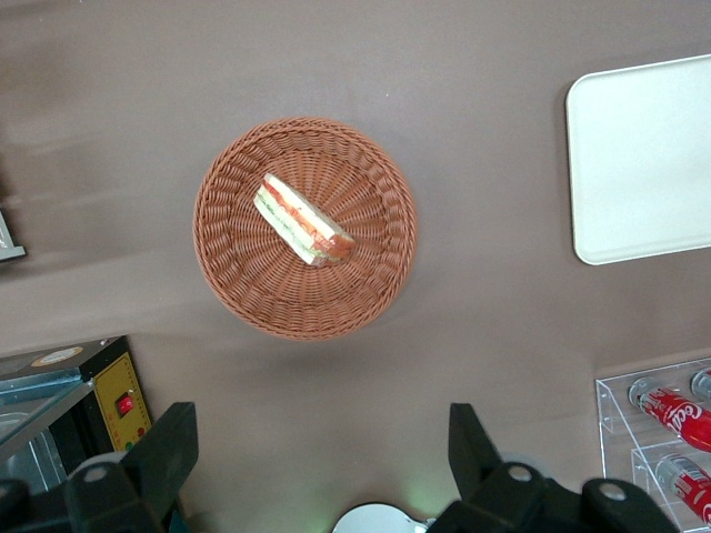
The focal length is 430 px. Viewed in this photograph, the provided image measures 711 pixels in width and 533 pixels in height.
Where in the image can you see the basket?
(239,278)

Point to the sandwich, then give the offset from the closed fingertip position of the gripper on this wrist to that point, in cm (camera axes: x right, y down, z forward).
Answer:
(302, 219), offset (-5.4, -11.5, 34.9)

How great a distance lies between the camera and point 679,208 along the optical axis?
0.622 m

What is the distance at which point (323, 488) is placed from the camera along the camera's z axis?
703 millimetres

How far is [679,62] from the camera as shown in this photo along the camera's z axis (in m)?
0.581

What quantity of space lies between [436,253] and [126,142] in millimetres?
459

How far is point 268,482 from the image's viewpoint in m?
0.699

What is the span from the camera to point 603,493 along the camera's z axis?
0.310 feet

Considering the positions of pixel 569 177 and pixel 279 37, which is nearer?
pixel 279 37

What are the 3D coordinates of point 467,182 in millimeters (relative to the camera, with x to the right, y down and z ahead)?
(154, -127, 609)

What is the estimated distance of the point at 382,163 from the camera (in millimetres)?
548

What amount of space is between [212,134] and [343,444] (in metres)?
0.507

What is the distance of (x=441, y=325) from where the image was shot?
0.651 metres

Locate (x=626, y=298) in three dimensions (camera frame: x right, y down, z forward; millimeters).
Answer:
(406, 39, 650)

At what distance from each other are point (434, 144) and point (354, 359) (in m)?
0.335

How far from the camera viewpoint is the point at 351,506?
28.24 inches

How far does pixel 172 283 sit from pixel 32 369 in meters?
0.199

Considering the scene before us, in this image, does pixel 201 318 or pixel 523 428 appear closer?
pixel 201 318

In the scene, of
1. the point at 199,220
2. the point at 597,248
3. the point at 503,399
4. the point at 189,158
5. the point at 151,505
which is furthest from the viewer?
the point at 503,399
